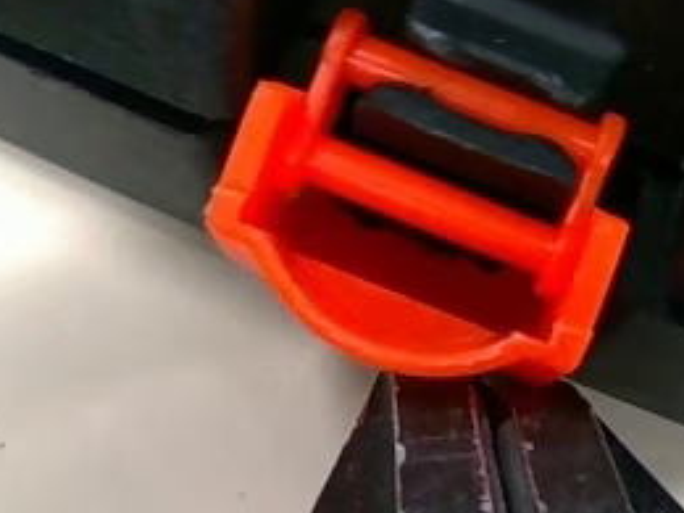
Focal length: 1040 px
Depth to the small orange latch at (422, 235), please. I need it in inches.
3.1 in
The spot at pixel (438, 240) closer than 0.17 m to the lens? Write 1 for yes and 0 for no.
1
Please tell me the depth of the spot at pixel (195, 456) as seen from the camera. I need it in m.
0.106 m
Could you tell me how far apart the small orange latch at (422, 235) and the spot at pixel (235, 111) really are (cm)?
1.6 cm
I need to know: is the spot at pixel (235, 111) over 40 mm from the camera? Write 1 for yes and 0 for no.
1
